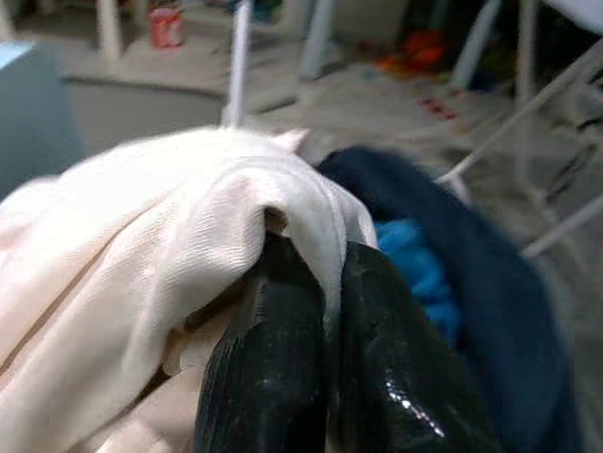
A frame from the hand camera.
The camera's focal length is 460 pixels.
What's the range from the camera to pixel (x=51, y=323)? Roughly 9.5 centimetres.
Guess how far pixel (x=181, y=244) is from the lens. The camera is 7.8 centimetres from pixel (x=181, y=244).
How far would I have to move to get from pixel (x=40, y=324) to pixel (x=36, y=280) in a straight line? It's about 1.0 centimetres.
Does pixel (x=165, y=407) fall at a range of less than 4 centimetres from the camera? Return a boolean. False
Is the distance from the camera to pixel (x=106, y=95) greater than the distance to pixel (x=210, y=276)? Return a boolean. True
What's the z-distance of pixel (x=40, y=324) from the camera? Somewhere near 9.7 centimetres.
